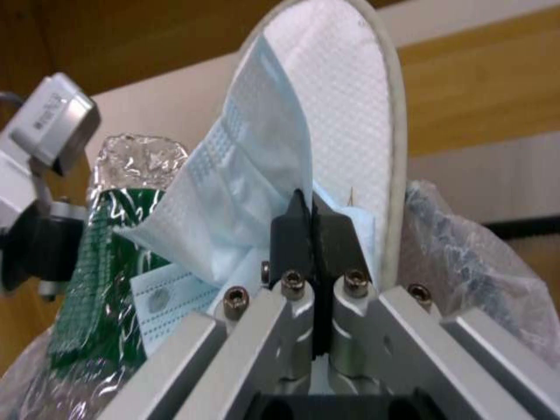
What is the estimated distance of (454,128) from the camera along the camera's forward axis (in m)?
0.304
